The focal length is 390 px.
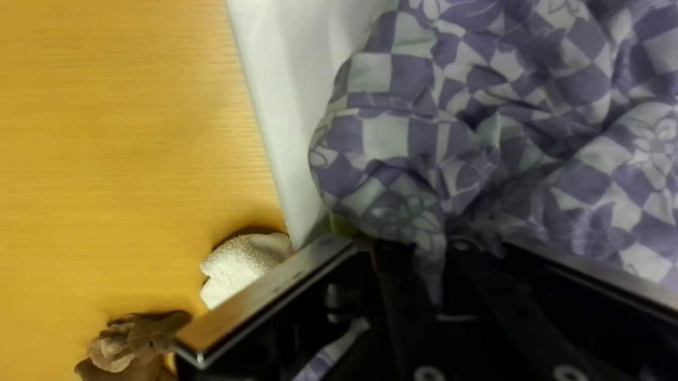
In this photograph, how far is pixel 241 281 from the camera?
16.26 inches

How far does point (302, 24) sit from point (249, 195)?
0.262 m

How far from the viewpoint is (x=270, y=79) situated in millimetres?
182

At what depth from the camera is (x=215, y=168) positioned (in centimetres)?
39.4

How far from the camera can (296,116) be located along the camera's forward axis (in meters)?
0.191

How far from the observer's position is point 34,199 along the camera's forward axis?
1.378ft

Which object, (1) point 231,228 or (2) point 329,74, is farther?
(1) point 231,228

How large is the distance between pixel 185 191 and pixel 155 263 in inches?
4.42

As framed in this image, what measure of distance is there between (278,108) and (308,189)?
0.046m

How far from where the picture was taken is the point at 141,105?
0.365m

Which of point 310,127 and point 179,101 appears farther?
point 179,101

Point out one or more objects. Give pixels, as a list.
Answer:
- shirt [394,142]
- yellow container [343,226]

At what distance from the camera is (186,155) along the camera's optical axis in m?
0.388

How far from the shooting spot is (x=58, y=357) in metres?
0.550

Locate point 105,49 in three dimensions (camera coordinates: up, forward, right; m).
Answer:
(0.124, 0.341, -0.205)

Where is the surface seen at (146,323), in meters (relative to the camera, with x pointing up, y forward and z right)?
(-0.163, 0.481, -0.238)

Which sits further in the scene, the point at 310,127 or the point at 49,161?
the point at 49,161

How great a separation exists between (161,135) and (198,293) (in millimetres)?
208
